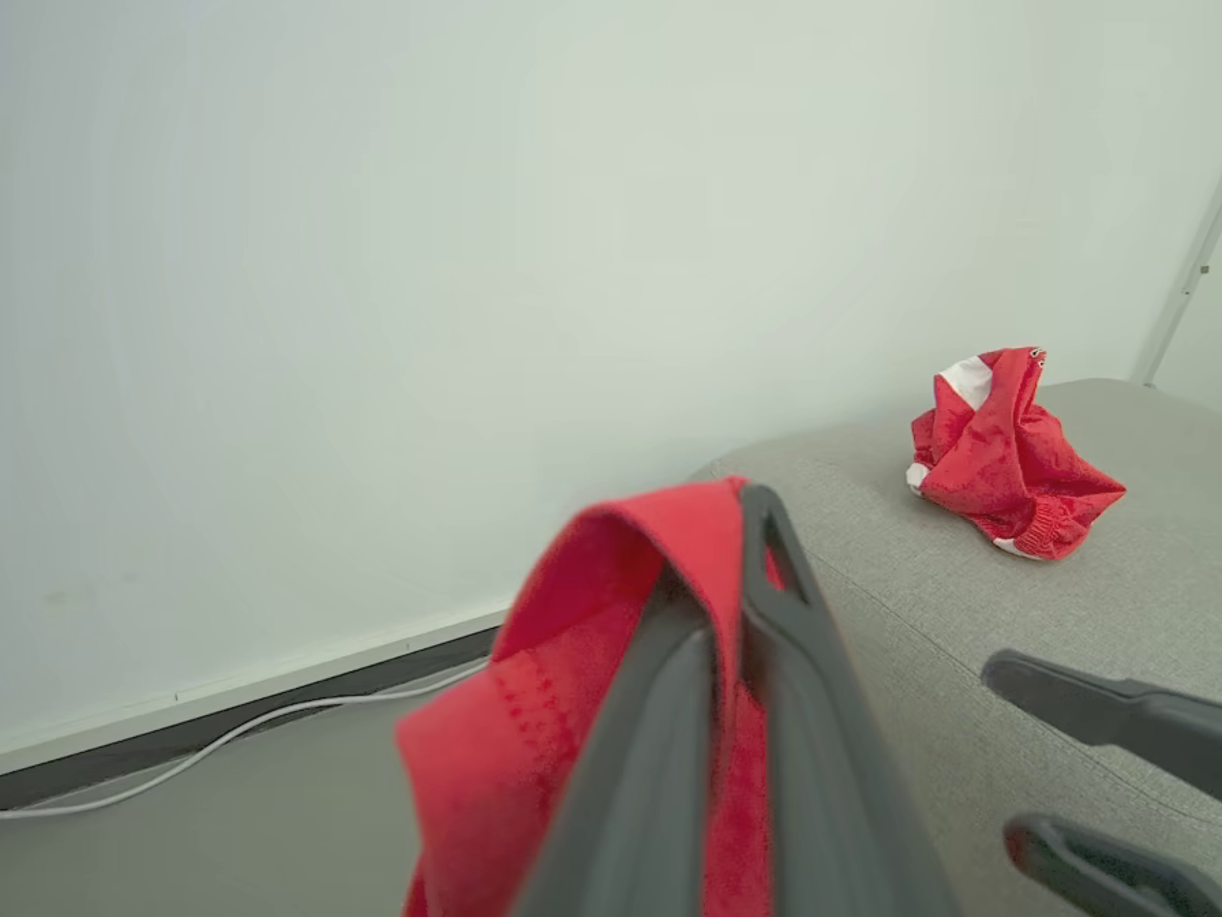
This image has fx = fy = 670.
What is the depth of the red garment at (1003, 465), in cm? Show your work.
Actual span ≈ 16.4 cm
Edges: (947, 370), (1059, 558)
Span in pixels = √((1059 - 947)² + (558 - 370)²) = 219 px
Depth = focal length · actual span / span in pixels = 670 · 16.4 / 219 = 50.2 cm
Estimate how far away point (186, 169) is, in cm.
39.1
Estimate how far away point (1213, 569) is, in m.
0.517
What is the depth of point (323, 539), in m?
0.560
